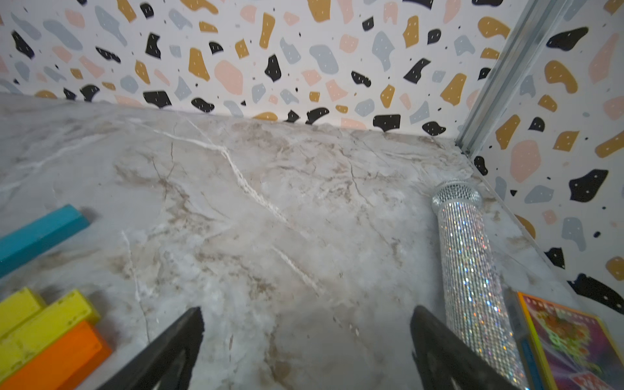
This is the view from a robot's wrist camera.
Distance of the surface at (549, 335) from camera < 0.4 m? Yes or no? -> Yes.
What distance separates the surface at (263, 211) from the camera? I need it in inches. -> Estimated at 10.4 in.
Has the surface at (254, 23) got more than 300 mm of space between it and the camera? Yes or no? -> Yes.
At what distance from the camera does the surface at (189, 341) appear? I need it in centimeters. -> It's about 8.4 cm away.
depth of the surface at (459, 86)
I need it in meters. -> Looks like 0.409 m.
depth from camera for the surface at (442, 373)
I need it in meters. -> Estimated at 0.079 m.
